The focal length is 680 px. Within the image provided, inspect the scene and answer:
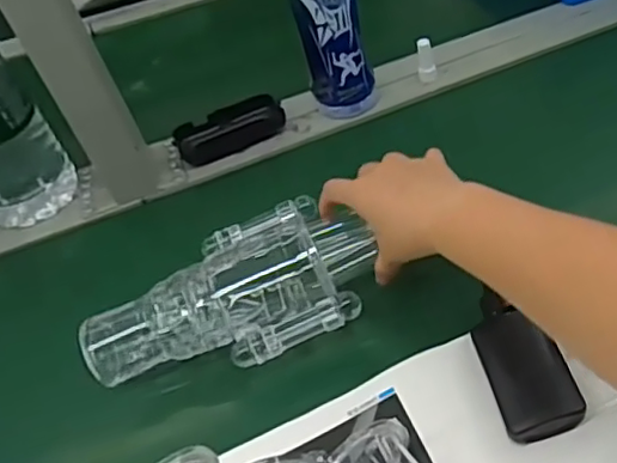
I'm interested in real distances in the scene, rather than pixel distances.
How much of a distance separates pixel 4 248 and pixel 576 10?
2.278ft

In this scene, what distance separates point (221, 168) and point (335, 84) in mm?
144

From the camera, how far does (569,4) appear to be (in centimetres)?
82.3

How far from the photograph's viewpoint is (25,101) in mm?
682

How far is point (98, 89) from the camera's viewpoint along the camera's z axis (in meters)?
0.634

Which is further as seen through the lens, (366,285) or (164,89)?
(164,89)

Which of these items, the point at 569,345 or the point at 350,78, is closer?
the point at 569,345

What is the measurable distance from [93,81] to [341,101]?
23.5 centimetres

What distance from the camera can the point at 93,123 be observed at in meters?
0.649

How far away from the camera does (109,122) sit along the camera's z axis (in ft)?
2.143

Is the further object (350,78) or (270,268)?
(350,78)

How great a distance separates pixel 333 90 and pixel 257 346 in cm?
30.7

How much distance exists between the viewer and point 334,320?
52.5cm

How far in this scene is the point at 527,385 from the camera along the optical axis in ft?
1.489

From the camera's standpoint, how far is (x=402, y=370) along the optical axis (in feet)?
1.633

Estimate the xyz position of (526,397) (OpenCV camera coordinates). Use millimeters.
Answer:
(148, 113, 449)

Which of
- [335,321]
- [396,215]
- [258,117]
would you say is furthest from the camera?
[258,117]

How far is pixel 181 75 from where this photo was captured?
954 millimetres

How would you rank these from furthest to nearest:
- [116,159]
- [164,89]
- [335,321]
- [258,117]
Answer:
1. [164,89]
2. [258,117]
3. [116,159]
4. [335,321]

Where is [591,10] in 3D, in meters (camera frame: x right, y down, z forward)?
(0.362, -0.285, 0.810)

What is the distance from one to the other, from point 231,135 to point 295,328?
0.952 feet

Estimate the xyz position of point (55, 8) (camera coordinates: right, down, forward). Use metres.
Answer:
(-0.190, -0.176, 0.583)

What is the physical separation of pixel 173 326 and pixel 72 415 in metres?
0.383
